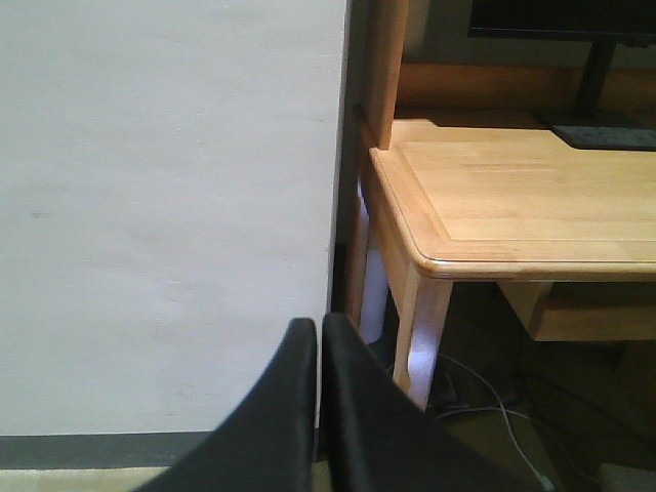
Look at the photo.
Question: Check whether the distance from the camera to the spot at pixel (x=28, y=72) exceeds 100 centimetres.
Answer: No.

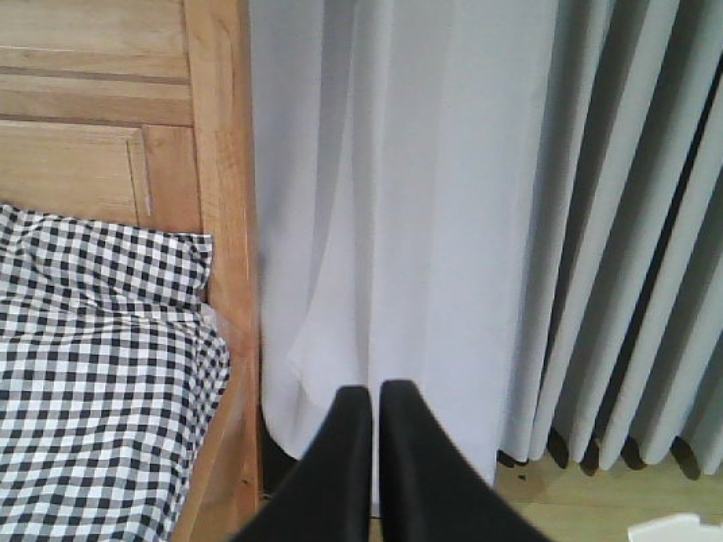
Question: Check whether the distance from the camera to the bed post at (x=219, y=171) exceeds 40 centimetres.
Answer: Yes.

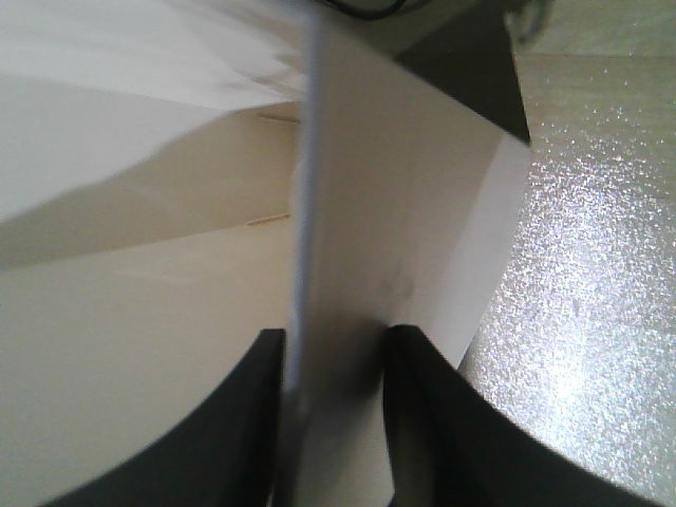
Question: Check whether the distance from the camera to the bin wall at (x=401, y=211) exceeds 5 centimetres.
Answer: Yes.

